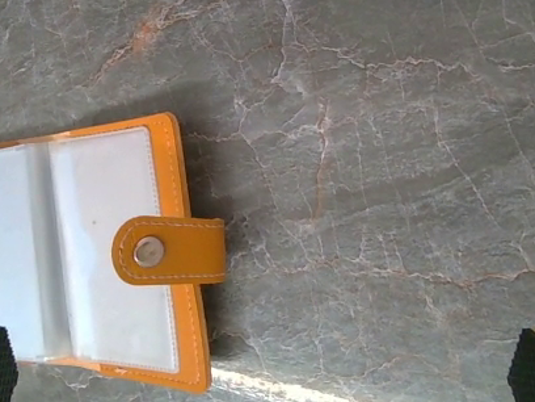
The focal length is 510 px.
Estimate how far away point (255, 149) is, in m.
0.193
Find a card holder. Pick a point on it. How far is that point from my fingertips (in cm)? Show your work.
Where the fingertips would meet: pixel (261, 351), depth ≈ 9.3 cm
Card holder: pixel (75, 247), depth ≈ 21.7 cm
Forward = object depth − fingertip depth = 21.7 − 9.3 = 12.4 cm
Right of the fingertips ≈ -7.9 cm
Down from the fingertips ≈ 0.3 cm
Total distance = √(forward² + right² + down²) = √(12.4² + (-7.9)² + 0.3²) = 14.7 cm
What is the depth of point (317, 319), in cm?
18.4
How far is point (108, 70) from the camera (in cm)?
22.0
